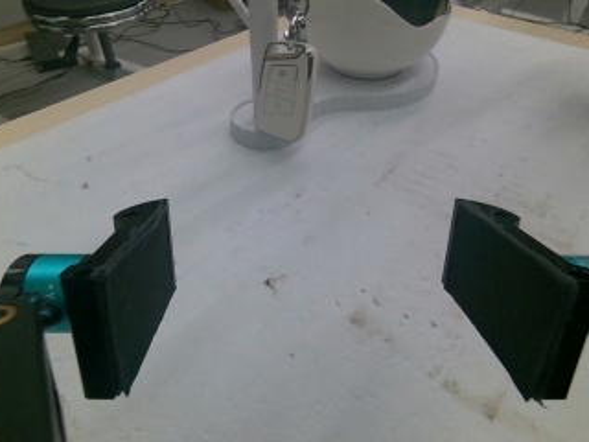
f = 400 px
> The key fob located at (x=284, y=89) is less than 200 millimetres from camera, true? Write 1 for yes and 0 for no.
0
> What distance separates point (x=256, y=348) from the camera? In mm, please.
189 millimetres
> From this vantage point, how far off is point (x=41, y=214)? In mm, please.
247 millimetres
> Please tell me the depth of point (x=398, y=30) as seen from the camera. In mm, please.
312 millimetres
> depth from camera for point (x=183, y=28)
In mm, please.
2060 millimetres
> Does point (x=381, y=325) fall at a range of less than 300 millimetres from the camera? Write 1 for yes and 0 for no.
1
